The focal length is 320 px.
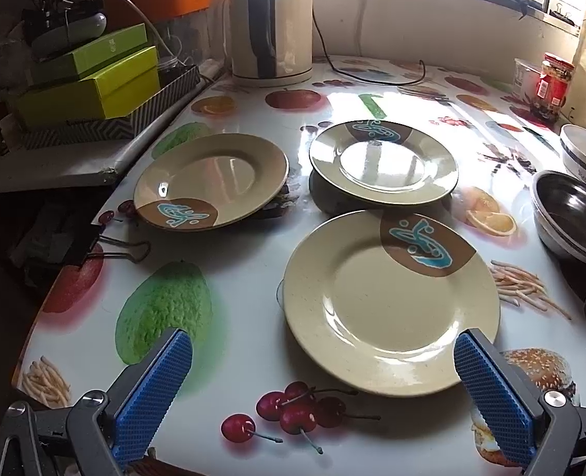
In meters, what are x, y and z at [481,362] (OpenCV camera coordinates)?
(0.058, 0.039, 0.081)

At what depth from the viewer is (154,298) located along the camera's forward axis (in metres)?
0.216

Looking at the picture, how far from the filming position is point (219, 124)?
39.0cm

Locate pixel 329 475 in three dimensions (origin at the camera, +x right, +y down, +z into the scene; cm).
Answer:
(1.6, 12.5, 13.2)

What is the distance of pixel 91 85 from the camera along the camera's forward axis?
1.115 ft

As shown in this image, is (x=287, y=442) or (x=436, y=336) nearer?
(x=287, y=442)

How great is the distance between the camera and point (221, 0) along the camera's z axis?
0.573 m

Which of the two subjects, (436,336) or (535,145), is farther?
(535,145)

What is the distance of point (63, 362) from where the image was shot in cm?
17.6

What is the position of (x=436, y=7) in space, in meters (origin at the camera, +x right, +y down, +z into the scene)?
(0.311, -0.529, 0.522)

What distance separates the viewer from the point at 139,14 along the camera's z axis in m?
0.414

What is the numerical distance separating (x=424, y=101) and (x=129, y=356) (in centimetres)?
51.1

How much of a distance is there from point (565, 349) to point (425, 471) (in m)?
0.142

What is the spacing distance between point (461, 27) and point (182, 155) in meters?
0.681

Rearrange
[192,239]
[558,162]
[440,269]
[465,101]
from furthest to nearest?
1. [465,101]
2. [558,162]
3. [192,239]
4. [440,269]

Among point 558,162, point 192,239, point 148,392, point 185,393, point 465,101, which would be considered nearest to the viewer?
point 148,392

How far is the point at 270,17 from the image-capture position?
35.9 cm

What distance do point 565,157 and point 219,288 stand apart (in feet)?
1.272

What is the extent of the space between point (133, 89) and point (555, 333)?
600mm

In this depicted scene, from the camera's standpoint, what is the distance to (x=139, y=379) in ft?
0.258

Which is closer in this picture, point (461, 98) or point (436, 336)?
point (436, 336)

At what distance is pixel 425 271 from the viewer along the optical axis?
21.7 cm

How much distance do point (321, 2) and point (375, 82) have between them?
0.913 feet
